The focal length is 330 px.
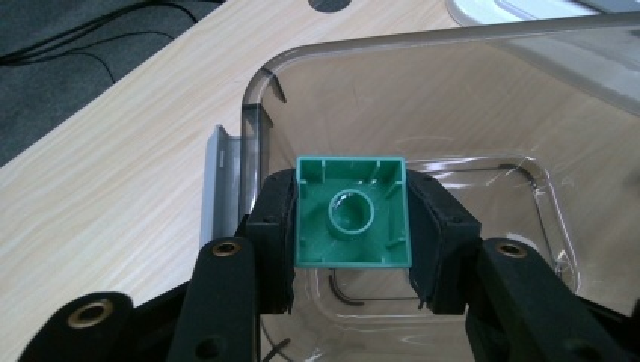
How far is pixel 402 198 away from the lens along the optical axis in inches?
3.77

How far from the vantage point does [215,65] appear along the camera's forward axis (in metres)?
0.34

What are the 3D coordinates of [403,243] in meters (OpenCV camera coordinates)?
(0.023, 0.017, 0.091)

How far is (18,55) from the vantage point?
1.20m

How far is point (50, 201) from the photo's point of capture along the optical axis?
30.5 cm

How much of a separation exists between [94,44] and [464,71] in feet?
4.65

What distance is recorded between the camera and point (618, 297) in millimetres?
235

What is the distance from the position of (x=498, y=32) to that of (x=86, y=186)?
0.35 meters

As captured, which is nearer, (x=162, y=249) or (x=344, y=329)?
(x=344, y=329)

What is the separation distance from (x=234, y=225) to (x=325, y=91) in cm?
9.5

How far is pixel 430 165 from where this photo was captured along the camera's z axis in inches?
11.02

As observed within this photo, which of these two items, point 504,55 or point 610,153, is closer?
point 504,55

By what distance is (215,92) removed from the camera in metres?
0.33

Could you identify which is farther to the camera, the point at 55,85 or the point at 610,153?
the point at 55,85

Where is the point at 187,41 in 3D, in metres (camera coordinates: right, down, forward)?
(-0.144, -0.153, 0.356)

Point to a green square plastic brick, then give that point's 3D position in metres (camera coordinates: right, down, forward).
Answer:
(350, 211), at (0.010, 0.009, 0.101)

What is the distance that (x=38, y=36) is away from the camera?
1222 mm

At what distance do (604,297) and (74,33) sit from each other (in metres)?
1.62
